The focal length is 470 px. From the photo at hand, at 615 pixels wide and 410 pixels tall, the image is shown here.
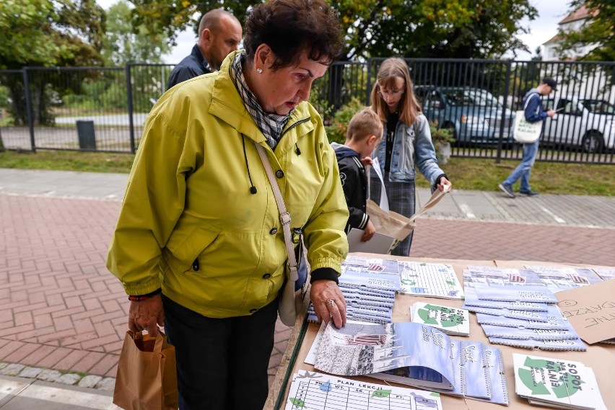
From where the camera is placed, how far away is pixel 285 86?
4.68 feet

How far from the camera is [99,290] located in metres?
4.07

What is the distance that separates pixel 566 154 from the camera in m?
10.7

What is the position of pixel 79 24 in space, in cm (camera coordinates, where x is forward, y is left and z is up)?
(2180, 1053, 832)

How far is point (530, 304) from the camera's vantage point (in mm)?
1756

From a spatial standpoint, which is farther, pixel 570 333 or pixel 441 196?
pixel 441 196

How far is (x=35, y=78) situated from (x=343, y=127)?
8.65 meters

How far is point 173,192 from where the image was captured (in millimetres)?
1443

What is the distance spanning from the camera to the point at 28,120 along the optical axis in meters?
12.0

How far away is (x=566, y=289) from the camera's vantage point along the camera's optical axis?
187 cm

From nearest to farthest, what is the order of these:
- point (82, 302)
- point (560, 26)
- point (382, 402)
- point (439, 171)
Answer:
point (382, 402) → point (439, 171) → point (82, 302) → point (560, 26)

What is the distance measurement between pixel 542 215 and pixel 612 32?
9.33 meters

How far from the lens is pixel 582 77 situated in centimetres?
1003

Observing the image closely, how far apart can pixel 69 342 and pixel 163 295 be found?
1956 millimetres

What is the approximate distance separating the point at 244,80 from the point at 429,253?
4.07 m

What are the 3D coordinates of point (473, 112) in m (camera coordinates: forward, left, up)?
(10.35, -3.63, 2.04)

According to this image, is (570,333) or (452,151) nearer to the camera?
(570,333)

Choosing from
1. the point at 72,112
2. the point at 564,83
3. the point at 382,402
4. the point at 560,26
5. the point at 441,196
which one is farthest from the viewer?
the point at 560,26

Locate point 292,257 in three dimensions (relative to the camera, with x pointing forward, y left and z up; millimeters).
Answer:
(1637, 51, -182)

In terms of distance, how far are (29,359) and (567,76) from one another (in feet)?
35.5

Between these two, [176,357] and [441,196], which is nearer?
[176,357]

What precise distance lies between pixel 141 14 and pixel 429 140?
14.4 m

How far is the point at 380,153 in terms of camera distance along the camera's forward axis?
3.39 meters
